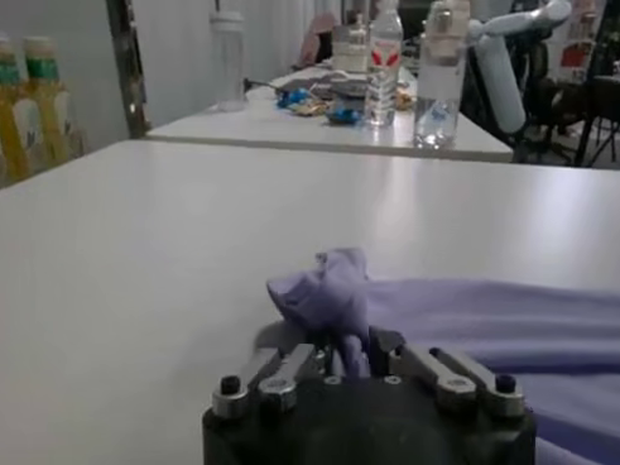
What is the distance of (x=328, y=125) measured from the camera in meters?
0.79

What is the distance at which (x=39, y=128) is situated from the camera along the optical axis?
2.235 feet

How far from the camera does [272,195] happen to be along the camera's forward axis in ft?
1.51

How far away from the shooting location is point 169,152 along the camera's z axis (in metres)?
0.60

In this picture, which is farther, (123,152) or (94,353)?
(123,152)

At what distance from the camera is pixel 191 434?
0.19m

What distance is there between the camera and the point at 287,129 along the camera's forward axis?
0.76 m

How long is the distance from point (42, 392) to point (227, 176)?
343mm

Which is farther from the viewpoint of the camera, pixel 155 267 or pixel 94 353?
pixel 155 267

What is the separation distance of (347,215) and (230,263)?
0.14 meters

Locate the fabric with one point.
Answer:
(331, 293)

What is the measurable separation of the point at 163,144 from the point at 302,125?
0.872 feet

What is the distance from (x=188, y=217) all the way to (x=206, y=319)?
16.4 cm

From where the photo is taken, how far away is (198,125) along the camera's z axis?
0.78 meters

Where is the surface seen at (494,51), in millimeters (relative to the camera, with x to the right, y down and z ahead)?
(857, -841, 1877)

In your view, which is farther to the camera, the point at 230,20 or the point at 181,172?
the point at 230,20

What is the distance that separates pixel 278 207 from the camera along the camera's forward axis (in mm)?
427

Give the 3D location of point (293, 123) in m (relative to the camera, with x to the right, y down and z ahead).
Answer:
(-0.031, -0.214, 0.817)
